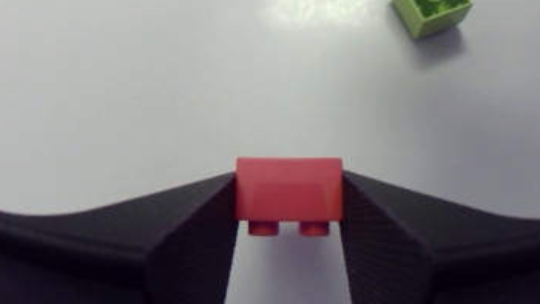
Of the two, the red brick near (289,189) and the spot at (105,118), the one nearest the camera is the red brick near (289,189).
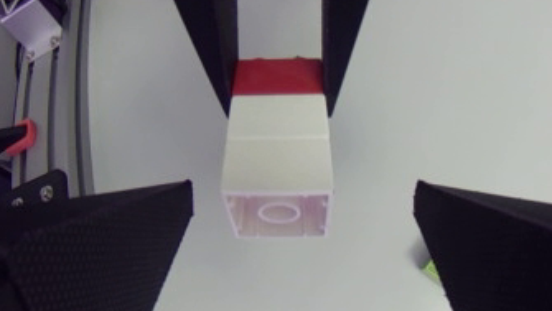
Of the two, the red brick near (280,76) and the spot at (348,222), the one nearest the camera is the red brick near (280,76).
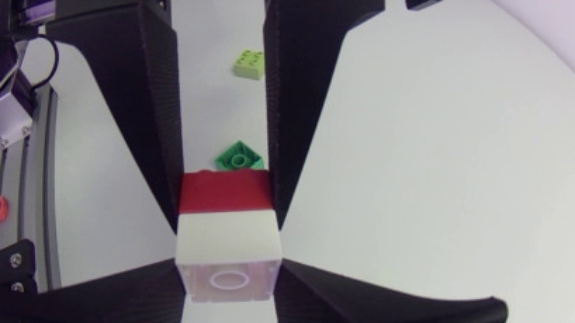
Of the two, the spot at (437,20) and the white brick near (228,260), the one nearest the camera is the white brick near (228,260).
